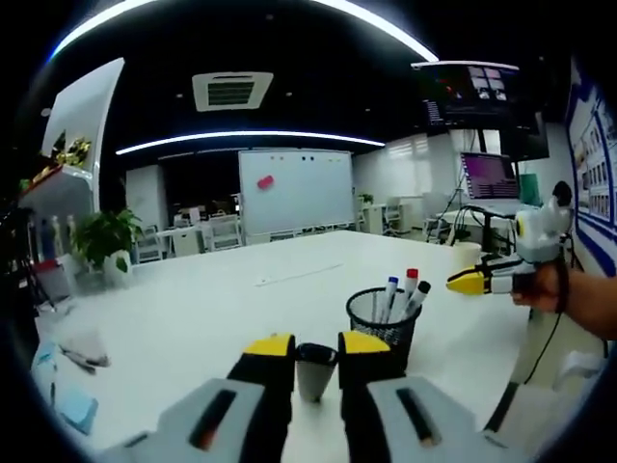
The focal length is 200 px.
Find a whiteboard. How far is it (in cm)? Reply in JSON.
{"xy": [309, 193], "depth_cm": 148.3}
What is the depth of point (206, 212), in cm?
518.3
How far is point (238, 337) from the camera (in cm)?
30.9
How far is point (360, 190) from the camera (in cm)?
626.4
